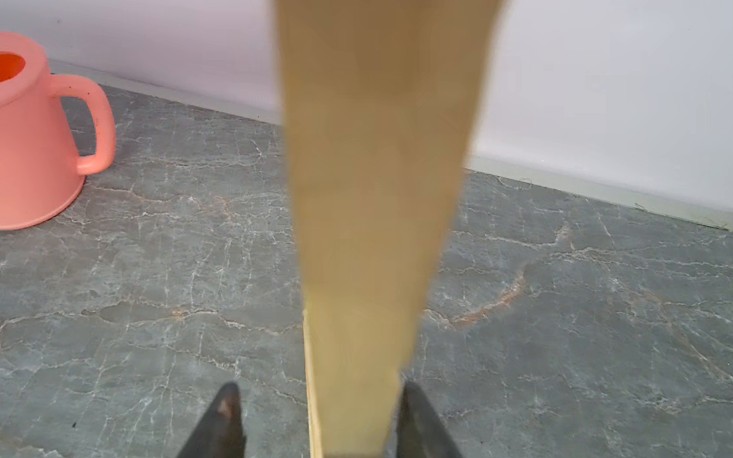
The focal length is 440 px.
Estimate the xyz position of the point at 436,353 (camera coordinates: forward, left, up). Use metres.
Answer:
(0.330, -0.046, -0.077)

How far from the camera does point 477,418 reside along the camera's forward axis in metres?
0.309

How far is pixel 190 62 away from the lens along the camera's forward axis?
0.442m

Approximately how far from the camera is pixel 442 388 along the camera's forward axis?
12.50 inches

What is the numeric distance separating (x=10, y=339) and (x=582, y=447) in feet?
1.243

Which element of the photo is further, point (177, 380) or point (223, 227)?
point (223, 227)

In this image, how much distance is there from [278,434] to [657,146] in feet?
1.231

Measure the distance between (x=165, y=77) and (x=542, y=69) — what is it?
0.384 m

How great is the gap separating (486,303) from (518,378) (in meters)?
0.052

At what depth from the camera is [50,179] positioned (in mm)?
327

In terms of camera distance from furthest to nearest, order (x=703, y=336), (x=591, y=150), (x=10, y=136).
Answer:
(x=591, y=150)
(x=703, y=336)
(x=10, y=136)

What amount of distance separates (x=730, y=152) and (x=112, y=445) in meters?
0.504

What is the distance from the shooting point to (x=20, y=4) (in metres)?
0.429

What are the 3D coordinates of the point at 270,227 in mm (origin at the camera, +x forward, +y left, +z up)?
(371, 82, 3)

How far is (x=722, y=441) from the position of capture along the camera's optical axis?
1.060ft

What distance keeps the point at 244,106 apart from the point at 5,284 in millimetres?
260

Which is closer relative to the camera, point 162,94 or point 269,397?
point 269,397

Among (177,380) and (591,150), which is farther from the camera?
(591,150)

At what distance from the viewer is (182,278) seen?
13.19 inches

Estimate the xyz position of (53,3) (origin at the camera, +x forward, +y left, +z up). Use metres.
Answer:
(0.420, 0.343, 0.229)

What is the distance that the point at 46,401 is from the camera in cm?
27.7

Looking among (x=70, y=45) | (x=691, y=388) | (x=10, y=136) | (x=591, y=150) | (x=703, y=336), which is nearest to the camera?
(x=10, y=136)

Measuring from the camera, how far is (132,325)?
12.19 inches
